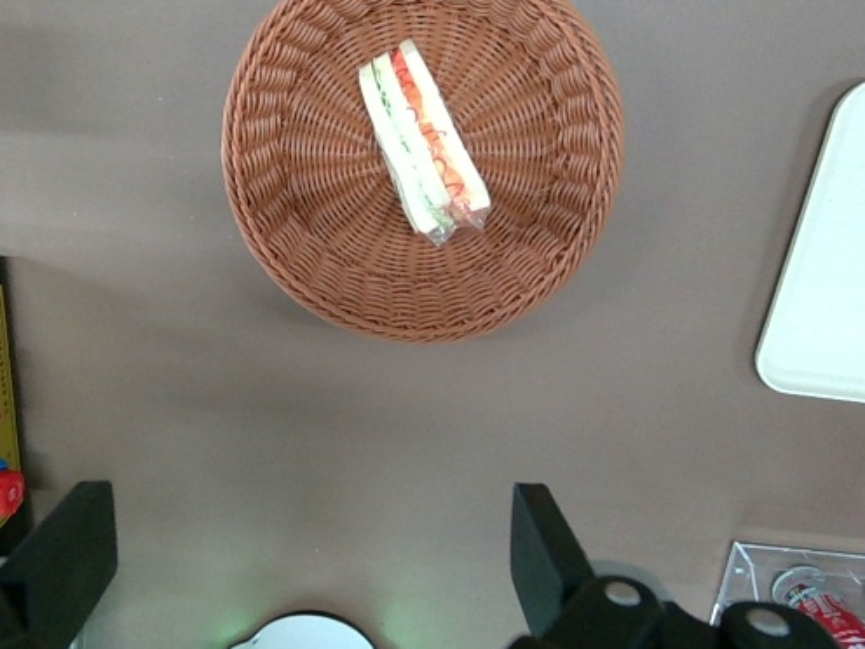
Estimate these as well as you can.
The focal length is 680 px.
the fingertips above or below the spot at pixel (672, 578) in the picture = Above
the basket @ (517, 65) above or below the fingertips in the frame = Above
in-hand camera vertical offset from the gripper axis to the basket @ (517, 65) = Up 15.1 centimetres
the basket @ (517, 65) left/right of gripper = Right
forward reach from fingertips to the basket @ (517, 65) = 37.5 centimetres
